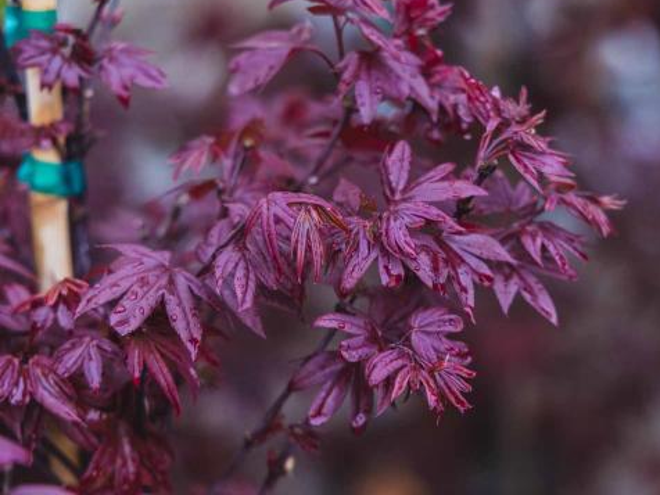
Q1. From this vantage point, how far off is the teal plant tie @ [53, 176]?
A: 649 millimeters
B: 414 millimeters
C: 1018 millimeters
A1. A

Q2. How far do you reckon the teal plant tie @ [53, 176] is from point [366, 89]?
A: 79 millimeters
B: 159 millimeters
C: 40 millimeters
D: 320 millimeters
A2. B

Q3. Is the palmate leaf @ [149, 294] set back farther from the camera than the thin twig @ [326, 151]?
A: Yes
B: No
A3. B

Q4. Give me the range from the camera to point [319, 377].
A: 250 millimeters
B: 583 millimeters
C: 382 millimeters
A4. B

